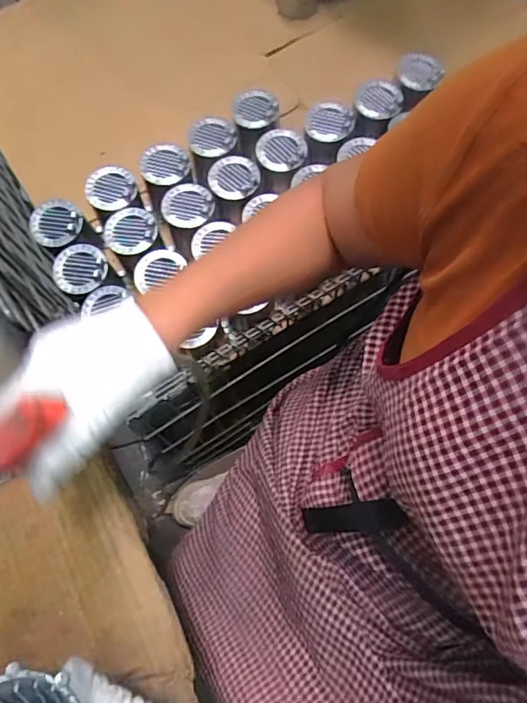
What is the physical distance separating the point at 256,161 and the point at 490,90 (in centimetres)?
66.2

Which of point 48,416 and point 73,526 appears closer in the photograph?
point 48,416

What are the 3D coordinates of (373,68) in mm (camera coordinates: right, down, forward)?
(239, -614, 1066)

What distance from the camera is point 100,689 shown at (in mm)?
294

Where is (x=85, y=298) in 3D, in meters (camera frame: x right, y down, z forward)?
(-0.285, -0.085, 0.787)

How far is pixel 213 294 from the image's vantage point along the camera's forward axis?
0.360 metres

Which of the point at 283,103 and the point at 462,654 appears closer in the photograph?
the point at 462,654

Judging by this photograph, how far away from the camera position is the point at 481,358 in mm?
251

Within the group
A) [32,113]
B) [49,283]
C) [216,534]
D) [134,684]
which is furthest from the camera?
[32,113]

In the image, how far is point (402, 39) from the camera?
1.057 m

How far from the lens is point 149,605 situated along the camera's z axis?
0.392 metres

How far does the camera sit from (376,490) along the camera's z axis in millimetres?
418

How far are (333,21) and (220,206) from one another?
1.723ft

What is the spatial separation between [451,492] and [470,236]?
145 millimetres

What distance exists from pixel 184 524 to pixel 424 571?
70.2 cm

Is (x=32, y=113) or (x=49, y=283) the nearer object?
(x=49, y=283)

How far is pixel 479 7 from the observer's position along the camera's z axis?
1041 millimetres

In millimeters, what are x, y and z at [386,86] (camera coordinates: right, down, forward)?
(210, -451, 838)

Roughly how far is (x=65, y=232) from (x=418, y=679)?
2.517ft

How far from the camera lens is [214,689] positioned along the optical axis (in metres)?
0.509

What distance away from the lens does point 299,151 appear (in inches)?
32.55

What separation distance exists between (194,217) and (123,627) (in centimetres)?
60.9

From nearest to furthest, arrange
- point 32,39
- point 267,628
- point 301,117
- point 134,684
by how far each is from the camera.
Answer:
1. point 134,684
2. point 267,628
3. point 301,117
4. point 32,39
